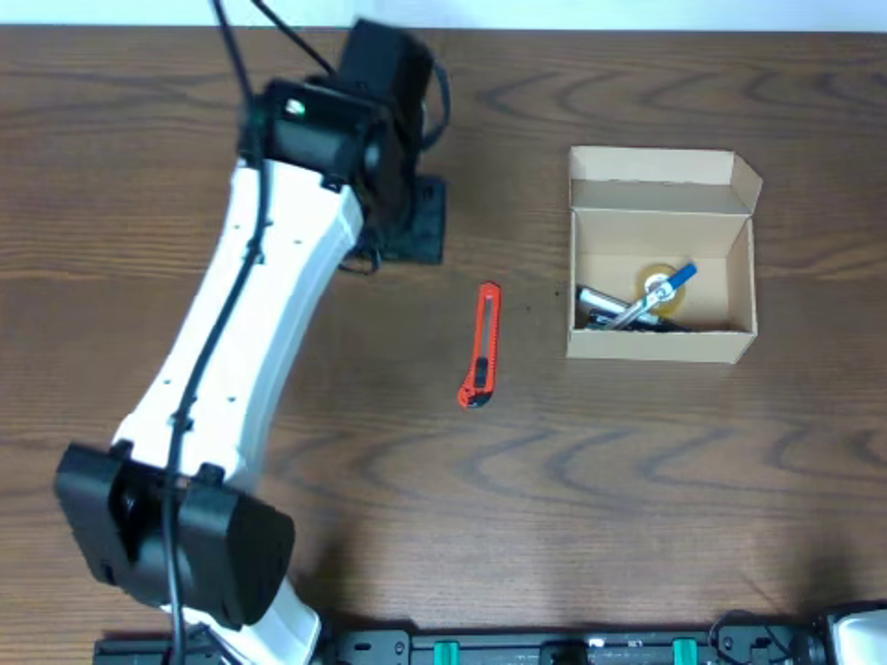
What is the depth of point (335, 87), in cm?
54.8
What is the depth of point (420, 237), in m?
0.661
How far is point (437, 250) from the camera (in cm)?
66.0
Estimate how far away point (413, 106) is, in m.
0.578
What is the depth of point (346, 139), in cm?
47.8
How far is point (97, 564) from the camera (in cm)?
45.3
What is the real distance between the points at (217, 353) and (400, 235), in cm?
24.0
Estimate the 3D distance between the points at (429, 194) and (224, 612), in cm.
34.4
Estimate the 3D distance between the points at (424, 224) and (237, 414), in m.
0.274
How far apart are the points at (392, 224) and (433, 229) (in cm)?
5.0
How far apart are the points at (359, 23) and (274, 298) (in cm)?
21.5
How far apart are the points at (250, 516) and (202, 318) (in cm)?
10.6
